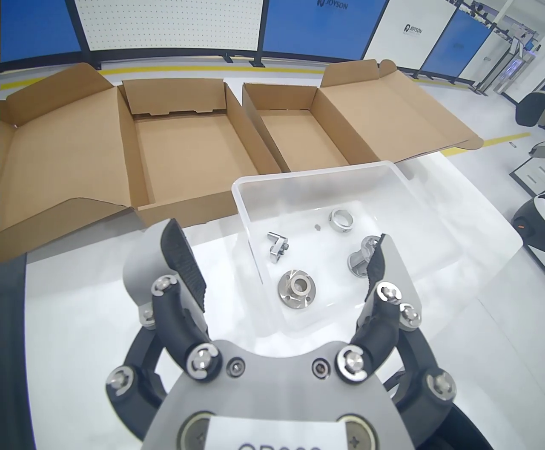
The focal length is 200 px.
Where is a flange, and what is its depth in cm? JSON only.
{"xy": [298, 289], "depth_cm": 29.8}
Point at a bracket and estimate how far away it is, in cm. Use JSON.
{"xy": [275, 248], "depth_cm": 31.8}
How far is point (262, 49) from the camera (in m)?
1.77
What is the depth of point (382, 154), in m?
0.41
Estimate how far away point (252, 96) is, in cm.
49.7
